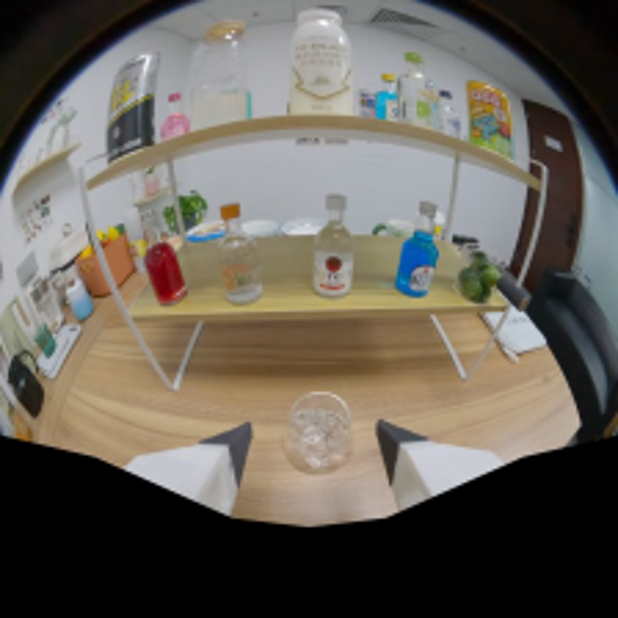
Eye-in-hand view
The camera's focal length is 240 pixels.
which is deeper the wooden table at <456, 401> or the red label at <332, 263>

the wooden table

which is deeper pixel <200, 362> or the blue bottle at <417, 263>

pixel <200, 362>

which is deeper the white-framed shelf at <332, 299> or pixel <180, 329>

pixel <180, 329>

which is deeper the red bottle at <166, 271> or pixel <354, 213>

pixel <354, 213>

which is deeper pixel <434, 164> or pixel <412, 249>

pixel <434, 164>

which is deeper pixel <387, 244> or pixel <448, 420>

pixel <387, 244>

